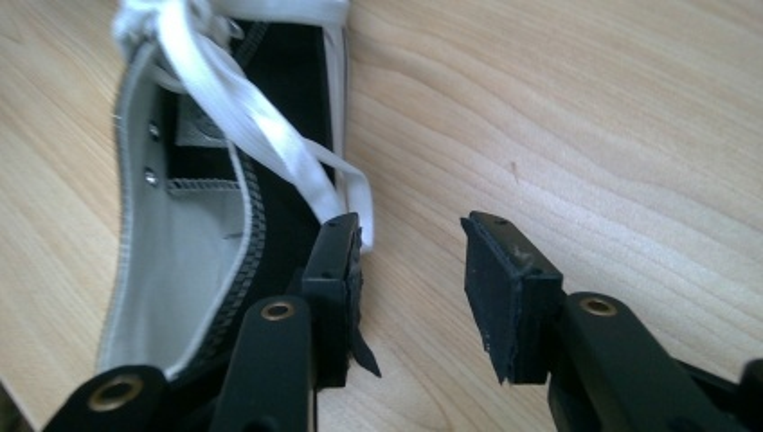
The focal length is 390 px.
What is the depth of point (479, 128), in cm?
17.9
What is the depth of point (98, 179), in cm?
20.7
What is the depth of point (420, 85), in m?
0.19
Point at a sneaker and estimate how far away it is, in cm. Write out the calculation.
Location: (240, 177)
Endpoints: (121, 189), (368, 189)
Size in the image = 368 − 121 = 247 px
Physical size ≈ 8.2 cm
Depth = focal length × physical size / size in the image = 390 × 8.2 / 247 = 12.9 cm
